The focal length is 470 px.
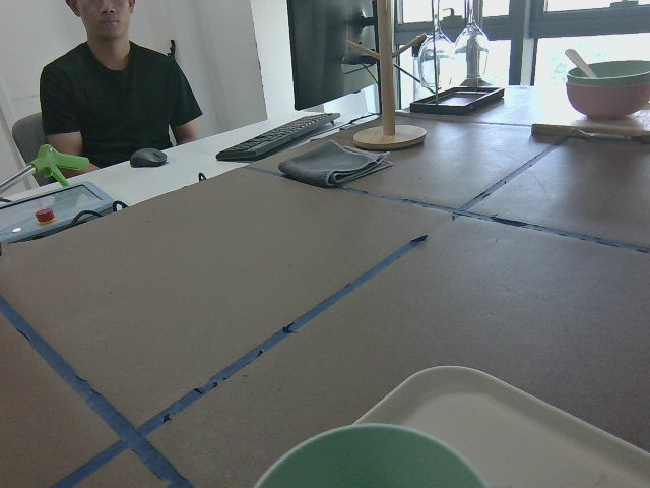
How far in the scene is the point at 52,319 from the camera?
16.24 inches

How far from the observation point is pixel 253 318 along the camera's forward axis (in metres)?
0.38

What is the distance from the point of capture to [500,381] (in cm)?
28.4

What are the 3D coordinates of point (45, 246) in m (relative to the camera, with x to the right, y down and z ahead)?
(-0.336, 0.000, 0.565)

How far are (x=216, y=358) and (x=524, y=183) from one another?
1.439 ft

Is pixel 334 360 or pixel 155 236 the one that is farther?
pixel 155 236

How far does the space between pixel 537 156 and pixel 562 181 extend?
0.11 metres

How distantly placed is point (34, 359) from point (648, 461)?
406 millimetres

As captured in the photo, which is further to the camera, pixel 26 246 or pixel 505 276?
pixel 26 246

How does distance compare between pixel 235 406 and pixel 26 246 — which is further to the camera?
pixel 26 246

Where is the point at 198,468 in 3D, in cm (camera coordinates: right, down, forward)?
(-6.9, 12.0, 25.6)

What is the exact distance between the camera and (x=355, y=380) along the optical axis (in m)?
0.31

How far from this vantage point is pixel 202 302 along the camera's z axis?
1.354 ft

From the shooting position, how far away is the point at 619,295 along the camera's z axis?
0.36 metres

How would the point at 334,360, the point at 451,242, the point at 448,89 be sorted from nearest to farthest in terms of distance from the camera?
the point at 334,360
the point at 451,242
the point at 448,89

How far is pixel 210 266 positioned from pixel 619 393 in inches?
13.90

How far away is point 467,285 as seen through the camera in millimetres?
393

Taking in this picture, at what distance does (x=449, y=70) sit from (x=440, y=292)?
2.971 ft

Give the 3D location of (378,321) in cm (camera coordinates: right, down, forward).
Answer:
(4.0, 5.7, 36.0)

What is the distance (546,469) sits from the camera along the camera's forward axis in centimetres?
23.2

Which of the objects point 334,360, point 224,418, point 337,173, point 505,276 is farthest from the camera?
point 337,173

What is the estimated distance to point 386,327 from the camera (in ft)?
1.16

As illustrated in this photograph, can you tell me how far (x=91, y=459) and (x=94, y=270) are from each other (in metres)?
0.26
